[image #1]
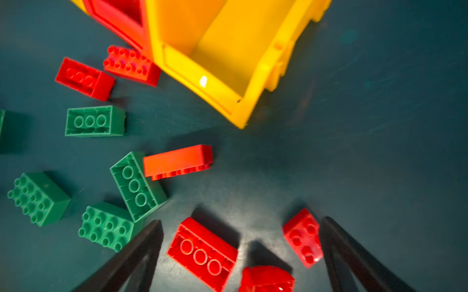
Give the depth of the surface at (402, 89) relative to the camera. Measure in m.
0.167 m
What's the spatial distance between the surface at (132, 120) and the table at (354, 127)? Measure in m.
0.262 m
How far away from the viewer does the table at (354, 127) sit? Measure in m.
0.170 m
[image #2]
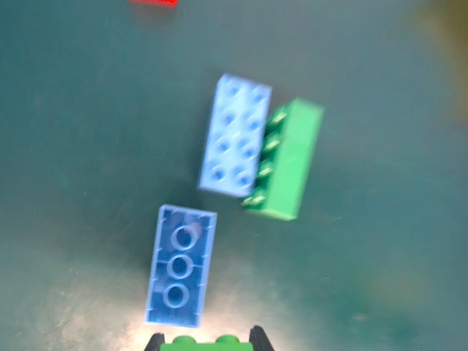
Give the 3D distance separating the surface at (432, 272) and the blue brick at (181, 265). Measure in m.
0.211 m
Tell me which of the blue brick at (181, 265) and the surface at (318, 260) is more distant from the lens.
the surface at (318, 260)
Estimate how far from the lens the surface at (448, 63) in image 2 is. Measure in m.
0.234 m
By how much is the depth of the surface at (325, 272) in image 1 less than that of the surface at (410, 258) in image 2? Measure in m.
0.047 m
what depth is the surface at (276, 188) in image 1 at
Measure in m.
0.176 m
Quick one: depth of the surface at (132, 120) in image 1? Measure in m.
0.214 m
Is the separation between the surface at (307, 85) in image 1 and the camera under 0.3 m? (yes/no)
yes
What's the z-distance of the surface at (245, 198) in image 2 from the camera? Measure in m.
0.168 m
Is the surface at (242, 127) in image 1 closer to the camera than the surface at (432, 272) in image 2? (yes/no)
yes
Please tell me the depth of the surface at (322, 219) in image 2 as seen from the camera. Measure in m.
0.189 m
